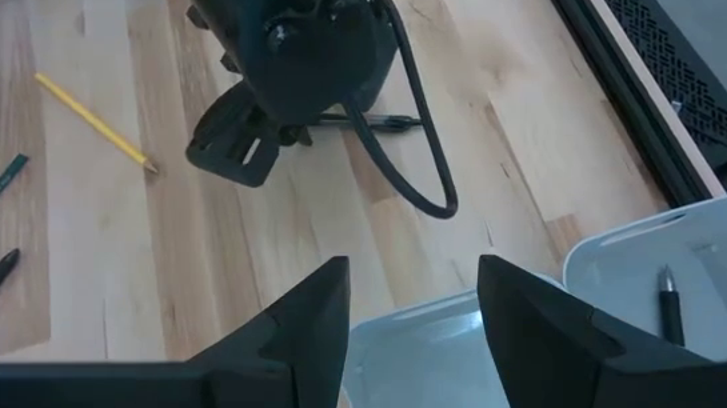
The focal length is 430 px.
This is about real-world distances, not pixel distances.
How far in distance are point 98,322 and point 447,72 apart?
355 mm

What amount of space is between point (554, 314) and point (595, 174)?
0.314 meters

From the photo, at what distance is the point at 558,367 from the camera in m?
0.069

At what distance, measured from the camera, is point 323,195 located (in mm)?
358

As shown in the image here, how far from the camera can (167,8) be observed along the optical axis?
438 millimetres

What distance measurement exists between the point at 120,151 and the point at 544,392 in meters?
0.409

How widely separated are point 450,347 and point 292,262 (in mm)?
134

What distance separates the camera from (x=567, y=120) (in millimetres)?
359

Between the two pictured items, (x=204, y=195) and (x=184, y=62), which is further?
(x=184, y=62)

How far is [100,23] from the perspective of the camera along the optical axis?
0.440 metres

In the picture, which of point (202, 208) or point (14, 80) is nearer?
point (202, 208)

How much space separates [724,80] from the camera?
128.5 cm

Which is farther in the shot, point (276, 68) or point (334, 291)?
point (276, 68)

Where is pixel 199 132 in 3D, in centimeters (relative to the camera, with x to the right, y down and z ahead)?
(-10.6, -4.6, 27.9)

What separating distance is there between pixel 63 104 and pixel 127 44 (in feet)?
0.273

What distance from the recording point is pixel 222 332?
33.0 centimetres

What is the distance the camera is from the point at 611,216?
0.330 metres

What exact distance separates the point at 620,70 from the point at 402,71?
0.184 m

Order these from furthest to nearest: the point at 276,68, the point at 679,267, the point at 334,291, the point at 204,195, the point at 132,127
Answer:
the point at 132,127, the point at 204,195, the point at 679,267, the point at 276,68, the point at 334,291

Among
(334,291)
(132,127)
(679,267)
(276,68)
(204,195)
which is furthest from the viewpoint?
(132,127)

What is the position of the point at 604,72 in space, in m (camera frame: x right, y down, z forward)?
(0.205, -0.112, 0.359)

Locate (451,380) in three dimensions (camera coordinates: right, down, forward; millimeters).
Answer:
(62, 124, 303)

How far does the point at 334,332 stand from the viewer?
0.085m
